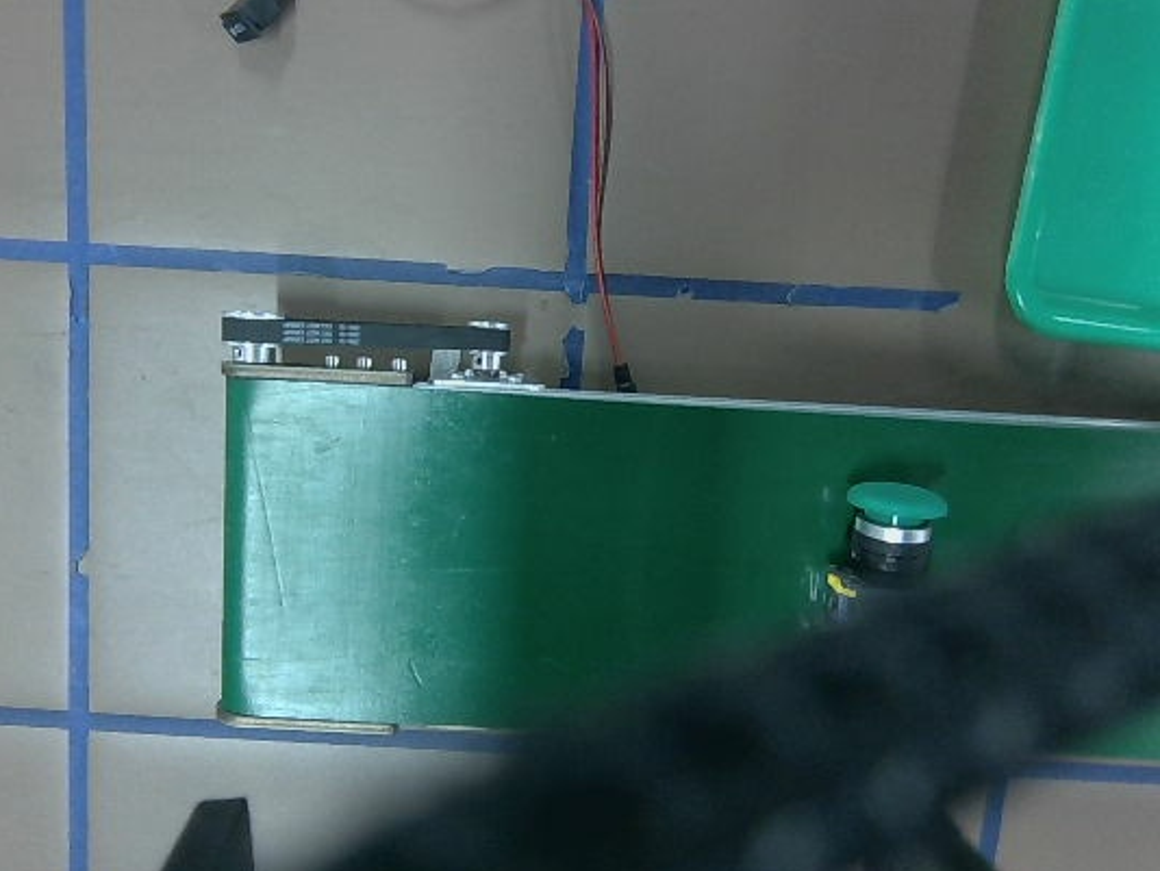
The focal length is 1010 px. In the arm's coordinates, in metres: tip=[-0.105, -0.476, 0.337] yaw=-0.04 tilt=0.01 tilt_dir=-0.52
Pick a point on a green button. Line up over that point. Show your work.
Green button: at (902, 505)
Spot straight below the gripper: (549, 814)
Gap right in the image ≈ 0.165 m
Gap up in the image ≈ 0.003 m
Image right, in the arm's axes = (cos(yaw), sin(yaw)) = (cos(-0.04), sin(-0.04)) = (0.999, -0.040)
Image up, in the arm's axes = (-sin(yaw), cos(yaw)) = (0.040, 0.999)
Move = gap right * image right + gap up * image up = 0.165 * (0.999, -0.040) + 0.003 * (0.040, 0.999) = (0.165, -0.004) m
Goal = tip + move = (-0.105, -0.476) + (0.165, -0.004) = (0.060, -0.480) m
Distance to move = sqrt(0.165^2 + (-0.004)^2) = 0.165 m
Lined up to begin with (within 0.02 m)? 0.165 >= 0.02, so no
